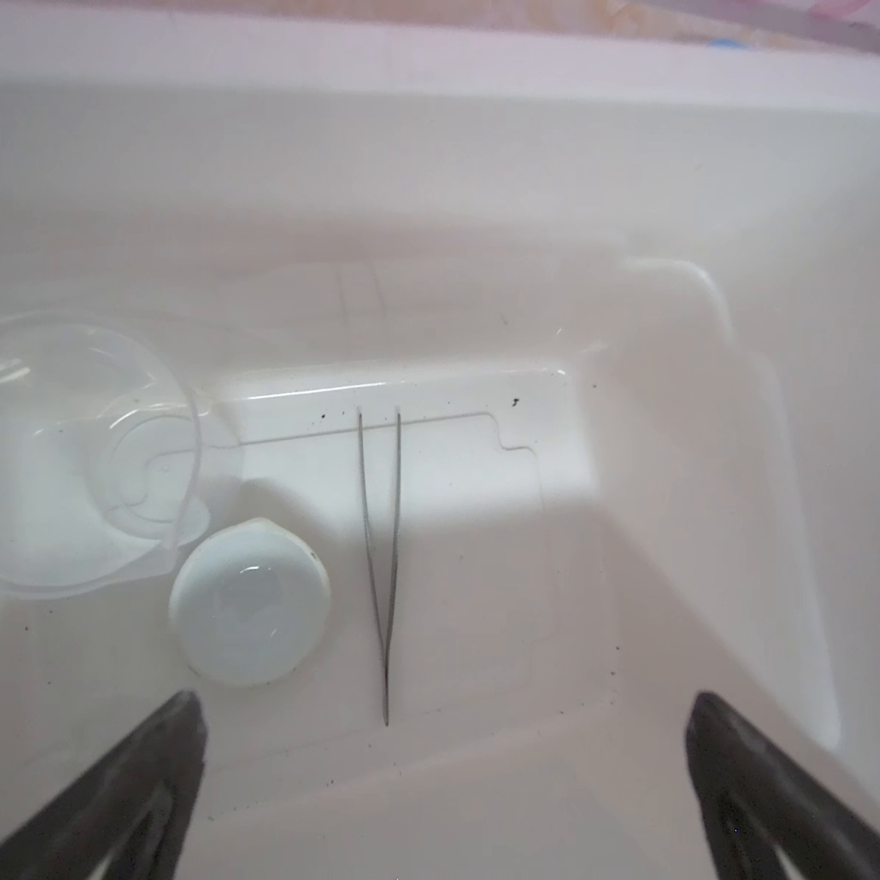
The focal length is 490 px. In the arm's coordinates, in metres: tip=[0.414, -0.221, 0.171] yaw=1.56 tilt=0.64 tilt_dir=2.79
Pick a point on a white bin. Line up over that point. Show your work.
White bin: pixel (669, 69)
Going straight down, the gripper lands at: (361, 593)
Error right in the picture ≈ 0.046 m
Error up in the picture ≈ 0.123 m
Picture right, in the arm's axes = (cos(yaw), sin(yaw)) = (cos(1.56), sin(1.56)) = (0.011, 1.000)
Picture up, in the arm's axes = (-sin(yaw), cos(yaw)) = (-1.000, 0.011)
Move = error right × picture right + error up × picture up = 0.046 × (0.011, 1.000) + 0.123 × (-1.000, 0.011) = (-0.122, 0.047) m
Target = tip + move = (0.414, -0.221) + (-0.122, 0.047) = (0.292, -0.174) m
Distance to move = √((-0.122)² + 0.047²) = 0.131 m
Already lined up (within 0.02 m)? 0.131 ≥ 0.02, so no
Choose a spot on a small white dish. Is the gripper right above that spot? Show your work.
Small white dish: pixel (250, 602)
Going straight down, the gripper lands at: (361, 593)
Error right in the picture ≈ -0.050 m
Error up in the picture ≈ 0.000 m
Picture right, in the arm's axes = (cos(yaw), sin(yaw)) = (cos(1.56), sin(1.56)) = (0.011, 1.000)
Picture up, in the arm's axes = (-sin(yaw), cos(yaw)) = (-1.000, 0.011)
Move = error right × picture right + error up × picture up = -0.050 × (0.011, 1.000) + 0.000 × (-1.000, 0.011) = (-0.001, -0.050) m
Target = tip + move = (0.414, -0.221) + (-0.001, -0.050) = (0.413, -0.271) m
Distance to move = √((-0.001)² + (-0.050)²) = 0.050 m
Lined up (within 0.02 m)? 0.050 ≥ 0.02, so no
